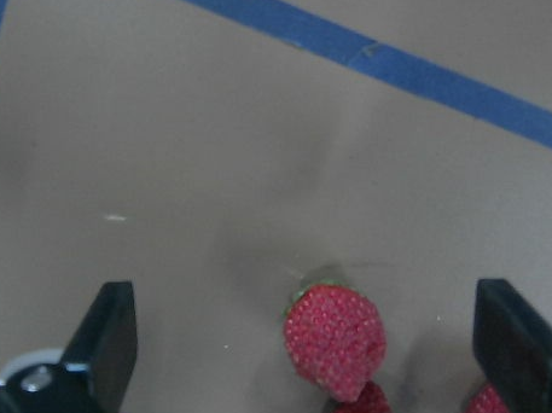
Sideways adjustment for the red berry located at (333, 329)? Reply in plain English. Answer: In the left-right direction, the red berry located at (333, 329) is displaced from the claw by 9mm right.
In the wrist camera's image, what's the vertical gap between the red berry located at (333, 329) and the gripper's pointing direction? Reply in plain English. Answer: The vertical component of the red berry located at (333, 329)'s offset from the gripper axis, in the wrist image, is 11mm down.
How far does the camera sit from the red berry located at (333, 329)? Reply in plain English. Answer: The red berry located at (333, 329) sits 163mm from the camera.
